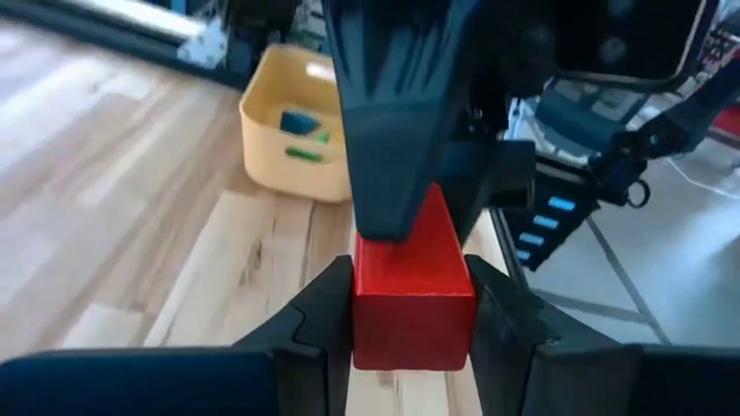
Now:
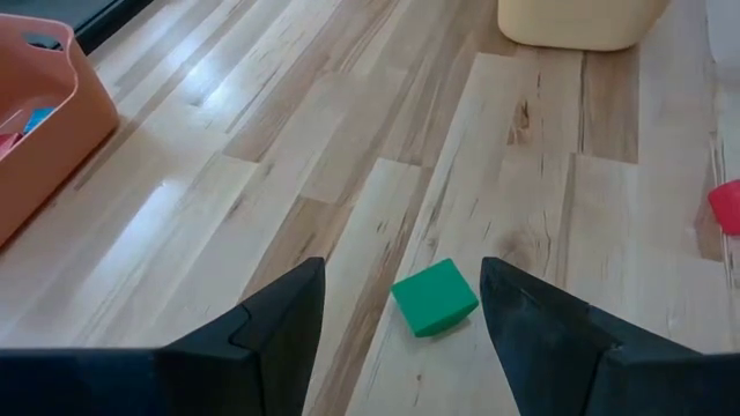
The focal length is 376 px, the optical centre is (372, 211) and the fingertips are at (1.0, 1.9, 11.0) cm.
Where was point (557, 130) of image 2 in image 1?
[284, 270]
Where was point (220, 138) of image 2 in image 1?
out of view
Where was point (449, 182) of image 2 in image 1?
[173, 328]
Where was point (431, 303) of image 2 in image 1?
out of view
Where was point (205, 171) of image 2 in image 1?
out of view
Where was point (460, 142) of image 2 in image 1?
[192, 284]
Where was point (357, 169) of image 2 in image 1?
[60, 319]
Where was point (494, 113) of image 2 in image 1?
[230, 255]
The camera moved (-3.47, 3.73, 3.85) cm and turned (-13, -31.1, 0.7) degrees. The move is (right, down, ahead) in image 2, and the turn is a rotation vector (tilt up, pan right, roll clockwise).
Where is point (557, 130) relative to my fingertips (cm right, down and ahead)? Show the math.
Same point in image 1: (284, 270)
Lens distortion: small
Without the rotation = (284, 270) rotated by (13, 31.1, -0.7) degrees = (495, 182)
Shift in x = 495 - 557 = -62 px
Pixels from centre = 495 - 372 = 123 px
Depth = (focal length × move right - pixels from centre × move ahead) / shift = (376 × (-3.47) - 123 × 3.85) / (-62) = (-1304.72 - 473.55) / (-62) = -1778.27 / (-62) = 28.7 cm
Right of the camera ≈ 14.3 cm
Down from the camera ≈ -6.2 cm
Offset = (right, down, depth) - fingertips = (14.3, -6.2, 28.7) - (1.0, 1.9, 11.0) = (13.3, -8.1, 17.7) cm
Would the fingertips close on that exact spot? no
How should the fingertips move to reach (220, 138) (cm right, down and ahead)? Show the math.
Same point in image 1: out of view, so can't triangulate
Depth ≈ 31.1 cm
Right of the camera = (x - centre x) × depth / focal length = (220 - 372) × 31.1 / 376 = -12.6 cm
Down from the camera = (y - centre y) × depth / focal length = (138 - 211) × 31.1 / 376 = -6.0 cm
Offset = (right, down, depth) - fingertips = (-12.6, -6.0, 31.1) - (1.0, 1.9, 11.0) = (-13.6, -7.9, 20.1) cm
Would the fingertips close on that exact spot? no
